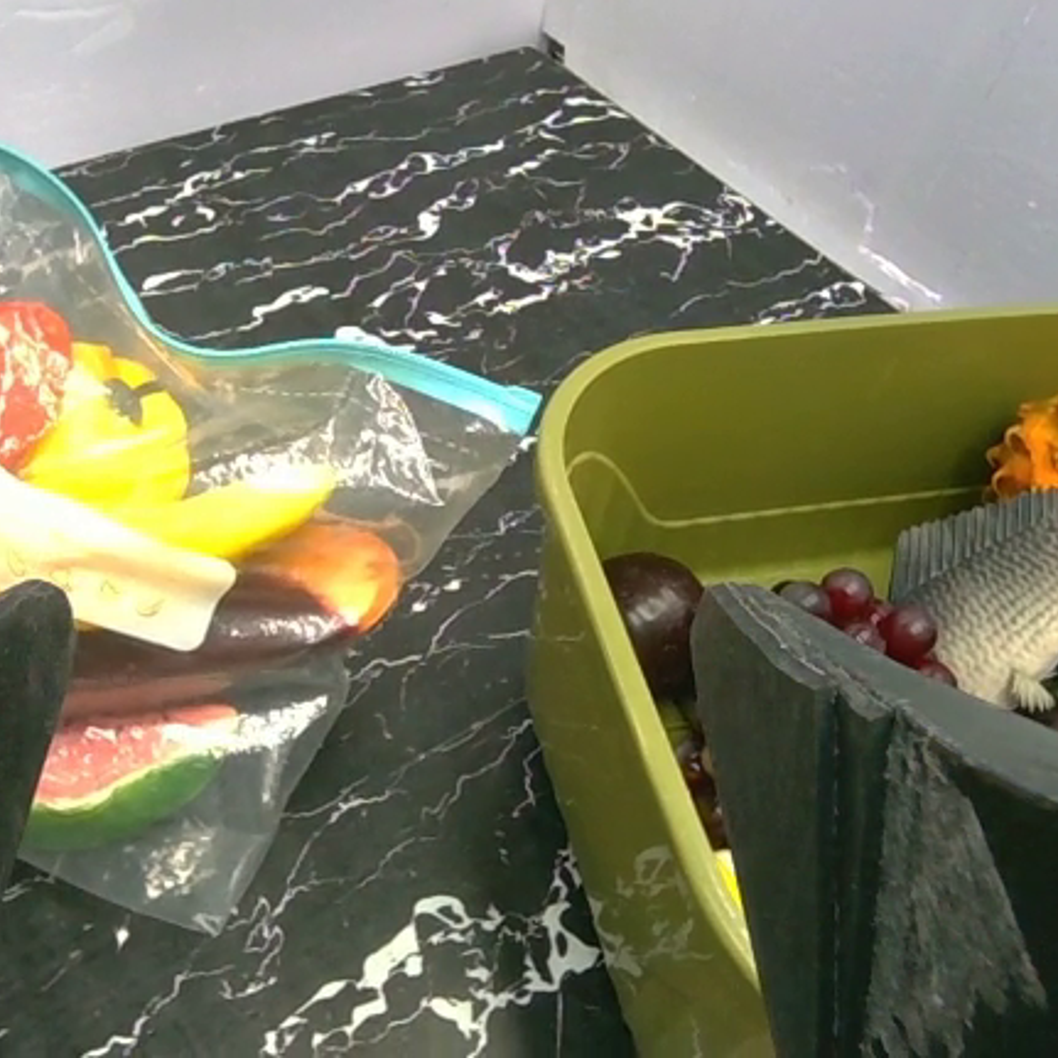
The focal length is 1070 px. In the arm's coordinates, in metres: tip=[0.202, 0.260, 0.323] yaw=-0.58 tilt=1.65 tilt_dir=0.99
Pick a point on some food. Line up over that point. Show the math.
Food: pixel (656, 590)
Where the gripper would land: below the picture
Error right in the picture ≈ 0.120 m
Error up in the picture ≈ 0.176 m
Picture right, in the arm's axes = (cos(yaw), sin(yaw)) = (cos(-0.58), sin(-0.58)) = (0.836, -0.548)
Picture up, in the arm's axes = (-sin(yaw), cos(yaw)) = (0.548, 0.836)
Move = error right × picture right + error up × picture up = 0.120 × (0.836, -0.548) + 0.176 × (0.548, 0.836) = (0.197, 0.081) m
Goal = tip + move = (0.202, 0.260) + (0.197, 0.081) = (0.399, 0.341) m
Length of the move = √(0.197² + 0.081²) = 0.213 m
Lined up already (within 0.02 m)? 0.213 ≥ 0.02, so no
